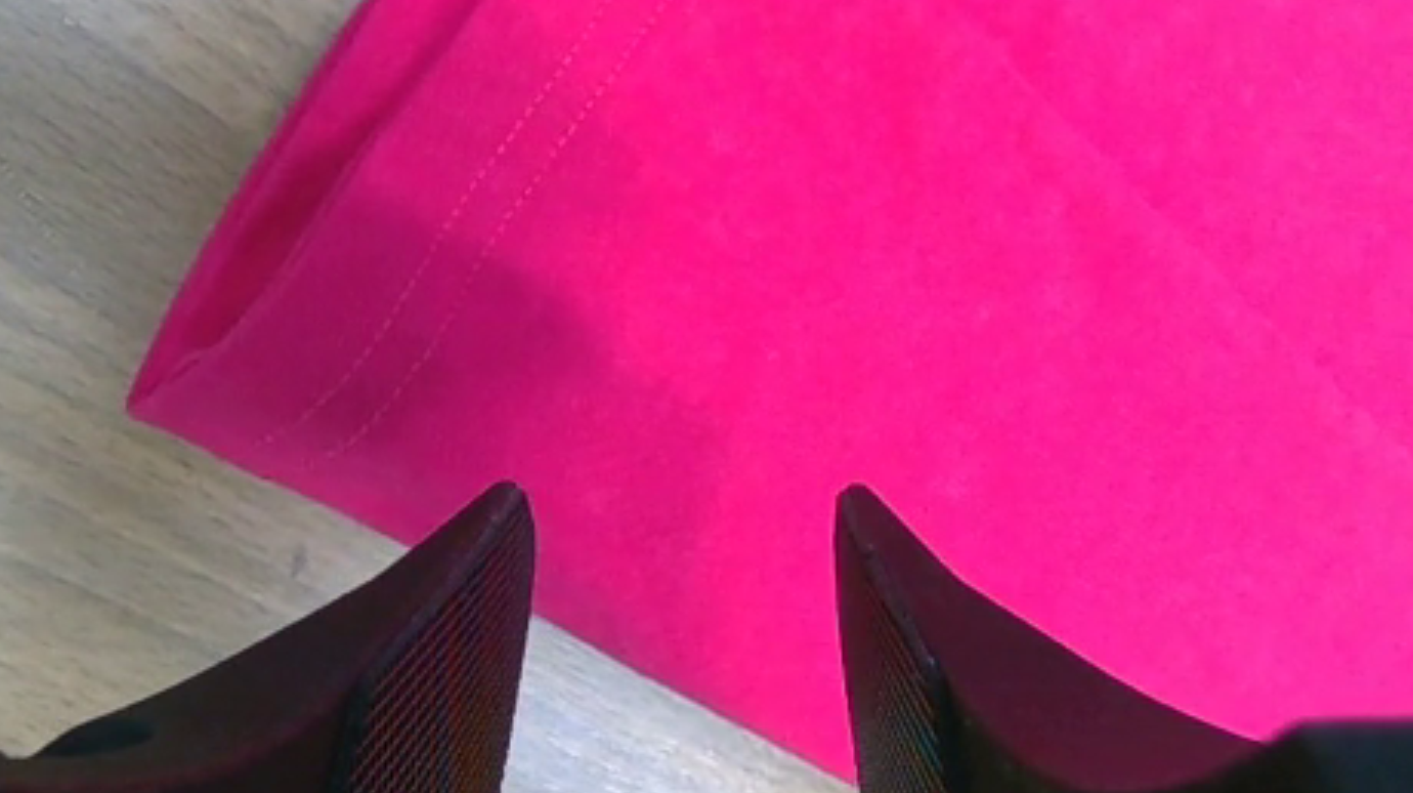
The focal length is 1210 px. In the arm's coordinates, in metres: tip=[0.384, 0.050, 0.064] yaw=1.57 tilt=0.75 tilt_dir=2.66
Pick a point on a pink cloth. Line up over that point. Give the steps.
Pink cloth: at (1070, 78)
Spot straight below the gripper: (574, 424)
Error right in the image ~ 0.092 m
Error up in the image ~ 0.052 m
Image right, in the arm's axes = (cos(yaw), sin(yaw)) = (cos(1.57), sin(1.57)) = (0.001, 1.000)
Image up, in the arm's axes = (-sin(yaw), cos(yaw)) = (-1.000, 0.001)
Move = error right * image right + error up * image up = 0.092 * (0.001, 1.000) + 0.052 * (-1.000, 0.001) = (-0.052, 0.092) m
New position = tip + move = (0.384, 0.050) + (-0.052, 0.092) = (0.332, 0.142) m
Distance to move = sqrt((-0.052)**2 + 0.092**2) = 0.106 m
Lined up before the move (within 0.02 m)? 0.106 >= 0.02, so no
